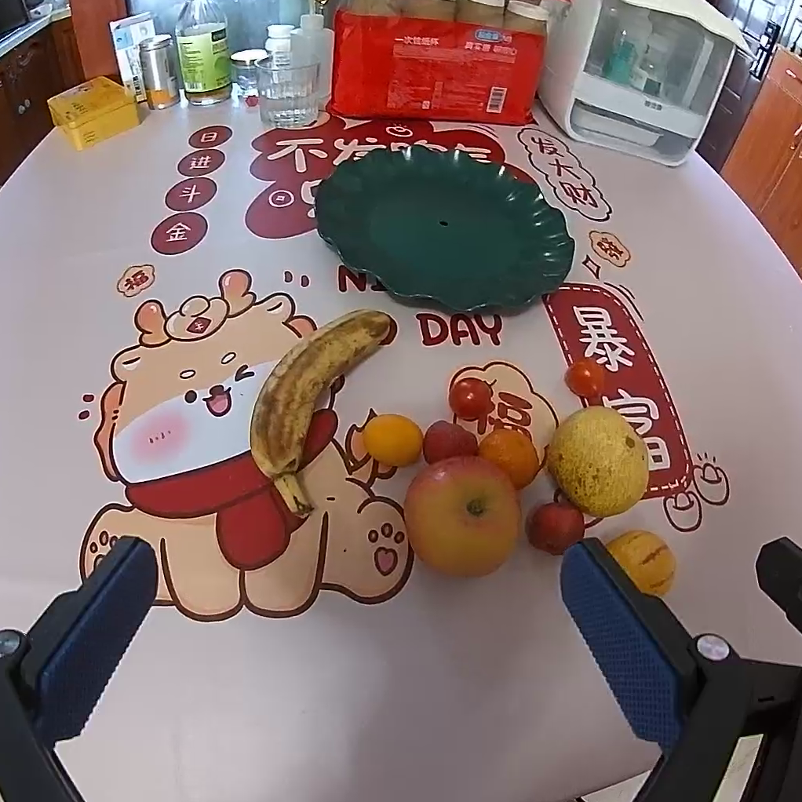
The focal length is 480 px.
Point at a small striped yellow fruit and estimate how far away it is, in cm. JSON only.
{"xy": [643, 561], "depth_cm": 22.2}
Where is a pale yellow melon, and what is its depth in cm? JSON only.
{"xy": [596, 463], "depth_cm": 24.1}
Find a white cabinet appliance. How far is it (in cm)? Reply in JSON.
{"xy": [632, 59], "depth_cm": 44.8}
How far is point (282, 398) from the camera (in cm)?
28.5
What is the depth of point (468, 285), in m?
0.383
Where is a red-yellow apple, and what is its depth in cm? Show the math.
Position in the image: (463, 514)
Edges: (463, 455), (463, 577)
Size in the image = 577 - 455 = 122 px
Physical size: about 6.3 cm
Depth = focal length * physical size / size in the image = 480 * 6.3 / 122 = 24.8 cm
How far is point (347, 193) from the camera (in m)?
0.423
